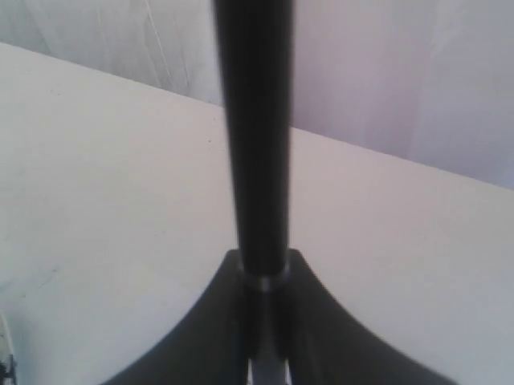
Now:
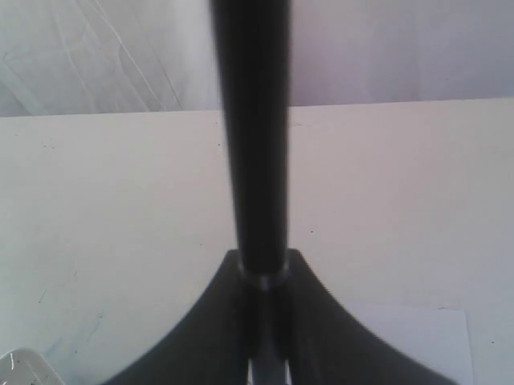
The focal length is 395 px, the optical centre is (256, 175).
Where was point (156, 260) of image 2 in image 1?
[119, 233]
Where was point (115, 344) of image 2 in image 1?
[60, 299]
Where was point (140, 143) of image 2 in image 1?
[138, 116]
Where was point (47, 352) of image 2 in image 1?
out of view
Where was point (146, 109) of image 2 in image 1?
[157, 80]
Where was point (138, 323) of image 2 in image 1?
[86, 286]
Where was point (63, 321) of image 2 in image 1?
[21, 264]
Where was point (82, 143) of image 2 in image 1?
[85, 100]
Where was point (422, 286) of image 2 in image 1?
hidden
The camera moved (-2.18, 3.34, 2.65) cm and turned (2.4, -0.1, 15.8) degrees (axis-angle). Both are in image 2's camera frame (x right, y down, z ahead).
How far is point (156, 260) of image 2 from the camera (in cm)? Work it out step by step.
Same point in image 1: (119, 233)
Lens distortion: small
With the camera's turn undone = (119, 233) rotated by (-2.4, 0.1, -15.8) degrees = (142, 285)
Disparity in y = 285 - 260 = 25 px
Pixels from centre = 285 - 175 = 110 px
Depth = (focal length × move down - pixels from centre × move ahead) / disparity = (395 × 3.34 - 110 × 2.65) / 25 = (1319.3 - 291.5) / 25 = 1027.8 / 25 = 41.1 cm
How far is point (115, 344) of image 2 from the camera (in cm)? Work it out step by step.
Same point in image 1: (60, 299)
Lens distortion: small
With the camera's turn undone = (60, 299) rotated by (-2.4, 0.1, -15.8) degrees = (102, 367)
Disparity in y = 367 - 344 = 23 px
Pixels from centre = 367 - 175 = 192 px
Depth = (focal length × move down - pixels from centre × move ahead) / disparity = (395 × 3.34 - 192 × 2.65) / 23 = (1319.3 - 508.8) / 23 = 810.5 / 23 = 35.2 cm
